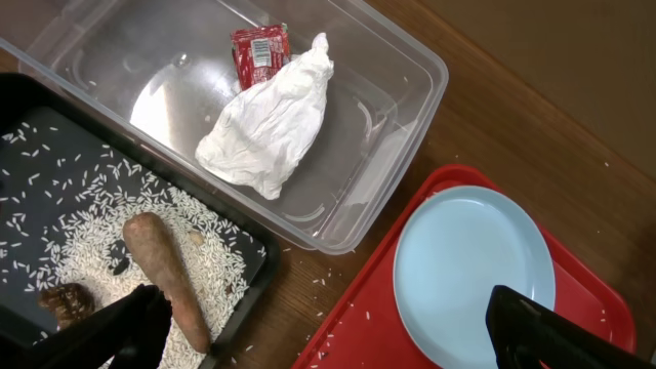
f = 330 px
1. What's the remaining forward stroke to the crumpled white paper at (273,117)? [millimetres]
225 mm
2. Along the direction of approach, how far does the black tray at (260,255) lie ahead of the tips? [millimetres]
179 mm
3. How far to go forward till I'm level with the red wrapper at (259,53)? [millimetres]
269 mm
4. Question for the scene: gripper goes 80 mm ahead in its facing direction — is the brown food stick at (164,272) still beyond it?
yes
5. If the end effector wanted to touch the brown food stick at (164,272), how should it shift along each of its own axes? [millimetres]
131 mm left, 107 mm down, 137 mm forward
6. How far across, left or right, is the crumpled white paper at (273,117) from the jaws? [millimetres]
49 mm left
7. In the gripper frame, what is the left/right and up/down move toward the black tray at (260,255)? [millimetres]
62 mm left, 123 mm down
